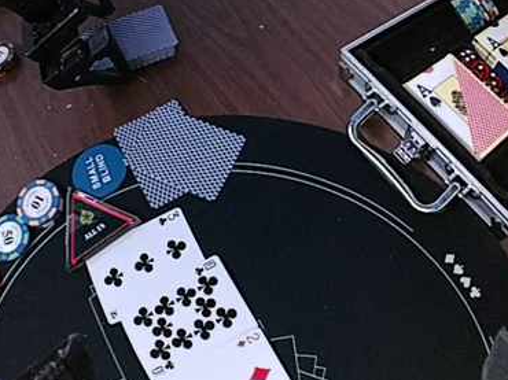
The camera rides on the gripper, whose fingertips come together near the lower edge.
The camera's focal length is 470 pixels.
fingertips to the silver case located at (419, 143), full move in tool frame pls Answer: Right: 9.9 centimetres, down: 6.7 centimetres and forward: 24.9 centimetres.
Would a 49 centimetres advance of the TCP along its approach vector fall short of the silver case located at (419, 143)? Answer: No.
